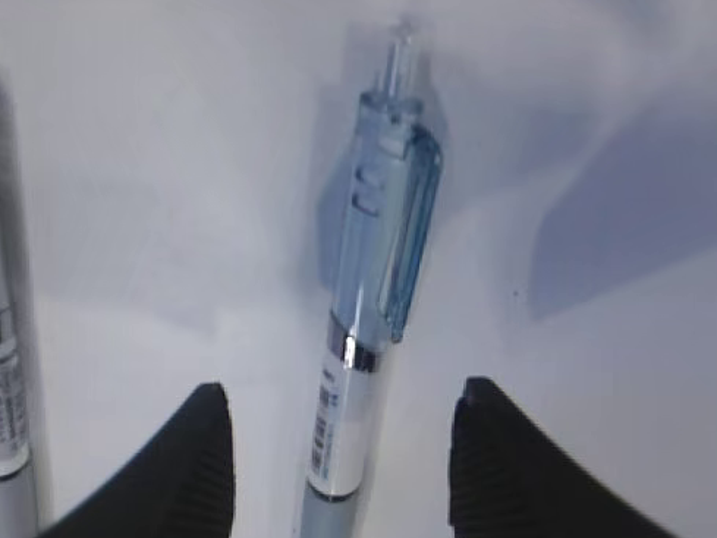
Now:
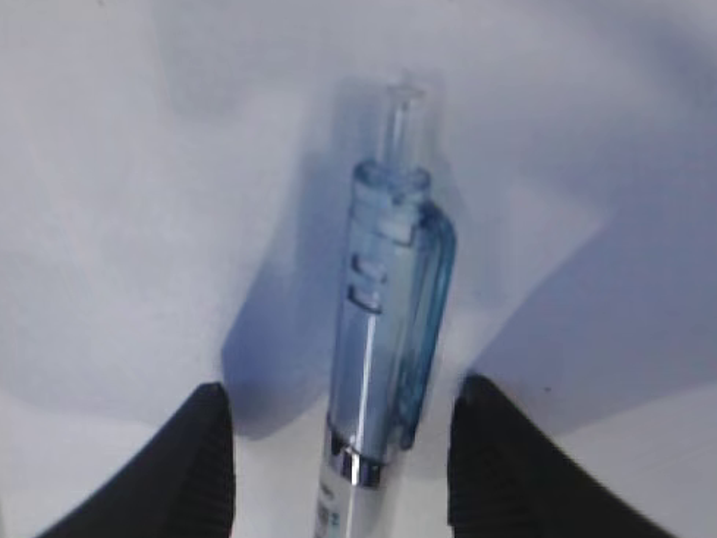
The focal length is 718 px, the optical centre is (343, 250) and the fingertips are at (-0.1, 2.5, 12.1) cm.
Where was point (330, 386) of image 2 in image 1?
[333, 279]
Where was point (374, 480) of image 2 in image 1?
[369, 365]
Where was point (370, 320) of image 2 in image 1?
[369, 222]
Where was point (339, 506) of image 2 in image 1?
[338, 388]
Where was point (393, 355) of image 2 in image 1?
[388, 253]
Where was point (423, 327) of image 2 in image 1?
[413, 231]
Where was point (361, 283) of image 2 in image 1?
[363, 191]
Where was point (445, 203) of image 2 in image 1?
[433, 126]
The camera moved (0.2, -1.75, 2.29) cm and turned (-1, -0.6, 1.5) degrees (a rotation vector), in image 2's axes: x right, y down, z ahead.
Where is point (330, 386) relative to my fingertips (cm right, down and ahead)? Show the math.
Same point in image 1: (333, 279)
Lens distortion: small
Without the rotation = (333, 279) rotated by (1, 0.6, -1.5) degrees = (341, 267)
Shift in y = 267 - 386 = -119 px
Pixels from centre = 267 - 250 = 17 px
Depth = (focal length * move down - pixels from centre * move ahead) / shift = (718 * (-1.75) - 17 * 2.29) / (-119) = (-1256.5 - 38.93) / (-119) = -1295.43 / (-119) = 10.9 cm
Right of the camera = (x - centre x) * depth / focal length = (330 - 343) * 10.9 / 718 = -0.2 cm
Down from the camera = (y - centre y) * depth / focal length = (386 - 250) * 10.9 / 718 = 2.1 cm
Offset = (right, down, depth) - fingertips = (-0.2, 2.1, 10.9) - (-0.1, 2.5, 12.1) = (-0.1, -0.4, -1.2) cm
Would closing now pinch that exact spot? yes
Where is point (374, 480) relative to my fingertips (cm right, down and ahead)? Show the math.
Same point in image 1: (369, 365)
Lens distortion: small
Without the rotation = (369, 365) rotated by (1, 0.6, -1.5) degrees = (379, 351)
Shift in y = 351 - 480 = -129 px
Pixels from centre = 351 - 250 = 101 px
Depth = (focal length * move down - pixels from centre * move ahead) / shift = (718 * (-1.75) - 101 * 2.29) / (-129) = (-1256.5 - 231.29) / (-129) = -1487.79 / (-129) = 11.5 cm
Right of the camera = (x - centre x) * depth / focal length = (374 - 343) * 11.5 / 718 = 0.5 cm
Down from the camera = (y - centre y) * depth / focal length = (480 - 250) * 11.5 / 718 = 3.7 cm
Offset = (right, down, depth) - fingertips = (0.5, 3.7, 11.5) - (-0.1, 2.5, 12.1) = (0.6, 1.2, -0.6) cm
Would closing now pinch that exact spot? yes
